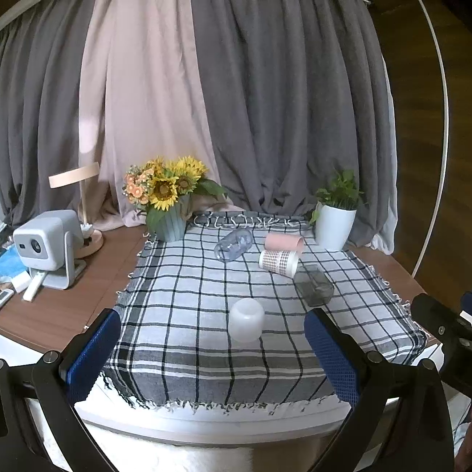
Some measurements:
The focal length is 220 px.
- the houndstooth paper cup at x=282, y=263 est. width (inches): 2.2
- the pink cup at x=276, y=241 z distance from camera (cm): 63.1
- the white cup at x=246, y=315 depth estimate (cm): 36.4
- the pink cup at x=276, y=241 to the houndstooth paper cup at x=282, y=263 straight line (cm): 11.3
